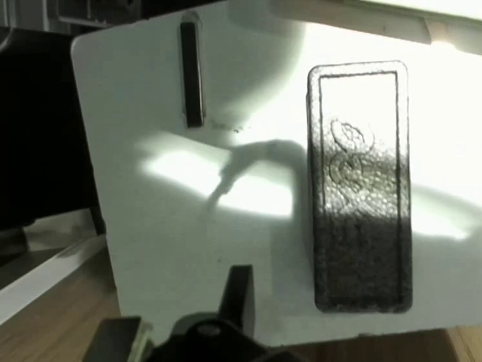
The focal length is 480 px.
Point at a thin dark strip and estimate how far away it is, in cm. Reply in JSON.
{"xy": [193, 73], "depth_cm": 27.5}
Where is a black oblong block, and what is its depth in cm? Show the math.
Pixel: (361, 194)
Opposite edges: (356, 63), (363, 312)
Apparent span = √((363 - 356)² + (312 - 63)²) = 249 px
Physical span ≈ 13.1 cm
Distance from the camera = focal length · physical span / apparent span = 480 · 13.1 / 249 = 25.3 cm
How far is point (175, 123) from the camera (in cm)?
28.3
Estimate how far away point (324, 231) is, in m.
0.258
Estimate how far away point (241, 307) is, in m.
0.126
